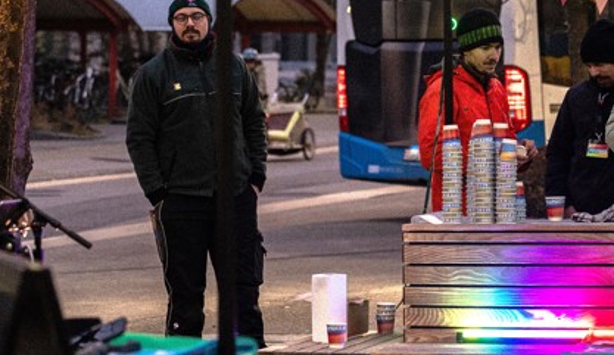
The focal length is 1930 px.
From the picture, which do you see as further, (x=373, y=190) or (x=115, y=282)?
(x=373, y=190)

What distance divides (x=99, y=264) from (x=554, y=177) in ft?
22.5

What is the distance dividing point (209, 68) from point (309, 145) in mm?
23467

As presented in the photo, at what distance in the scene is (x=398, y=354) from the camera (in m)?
8.05

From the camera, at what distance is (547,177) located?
33.7ft

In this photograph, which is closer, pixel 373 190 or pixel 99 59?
pixel 373 190

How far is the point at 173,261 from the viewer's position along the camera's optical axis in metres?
9.70

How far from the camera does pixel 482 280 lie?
26.9 feet

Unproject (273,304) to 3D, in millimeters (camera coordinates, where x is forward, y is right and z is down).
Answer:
(13566, -238, 888)

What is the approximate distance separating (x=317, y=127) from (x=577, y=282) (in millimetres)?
38153

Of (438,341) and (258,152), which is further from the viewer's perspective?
(258,152)

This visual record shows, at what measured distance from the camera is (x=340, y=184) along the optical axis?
2668 cm

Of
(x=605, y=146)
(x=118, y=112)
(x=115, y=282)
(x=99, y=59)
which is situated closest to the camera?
(x=605, y=146)

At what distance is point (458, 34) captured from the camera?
10.1 m

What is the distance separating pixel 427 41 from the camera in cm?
2245

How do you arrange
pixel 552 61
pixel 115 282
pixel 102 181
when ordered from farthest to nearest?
1. pixel 102 181
2. pixel 552 61
3. pixel 115 282

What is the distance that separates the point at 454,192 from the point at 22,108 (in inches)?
186

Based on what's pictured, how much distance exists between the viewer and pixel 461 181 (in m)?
8.38

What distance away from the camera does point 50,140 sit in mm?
38780

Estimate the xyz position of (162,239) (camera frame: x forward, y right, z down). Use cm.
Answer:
(983, -73, 31)

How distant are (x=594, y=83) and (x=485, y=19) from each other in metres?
0.68

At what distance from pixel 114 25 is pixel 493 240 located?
3764cm

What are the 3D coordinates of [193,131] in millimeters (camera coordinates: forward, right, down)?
(9736, -572, -231)
